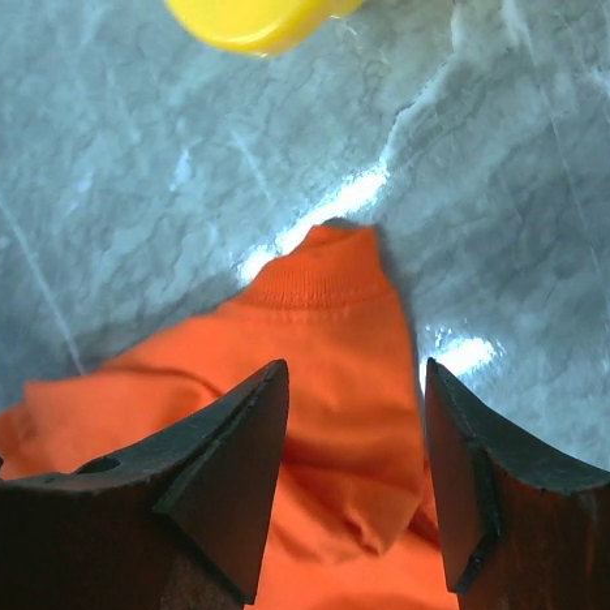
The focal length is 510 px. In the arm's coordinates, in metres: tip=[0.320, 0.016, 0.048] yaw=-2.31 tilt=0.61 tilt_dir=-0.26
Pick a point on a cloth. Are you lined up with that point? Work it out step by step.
Cloth: pixel (352, 554)
Going straight down, the gripper lands at: (386, 335)
Error right in the image ≈ -0.001 m
Error up in the image ≈ -0.067 m
Image right, in the arm's axes = (cos(yaw), sin(yaw)) = (cos(-2.31), sin(-2.31)) = (-0.674, -0.739)
Image up, in the arm's axes = (-sin(yaw), cos(yaw)) = (0.739, -0.674)
Move = error right × image right + error up × image up = -0.001 × (-0.674, -0.739) + (-0.067) × (0.739, -0.674) = (-0.049, 0.046) m
Goal = tip + move = (0.320, 0.016) + (-0.049, 0.046) = (0.271, 0.062) m
Length of the move = √((-0.049)² + 0.046²) = 0.067 m
Lined up (within 0.02 m)? 0.067 ≥ 0.02, so no
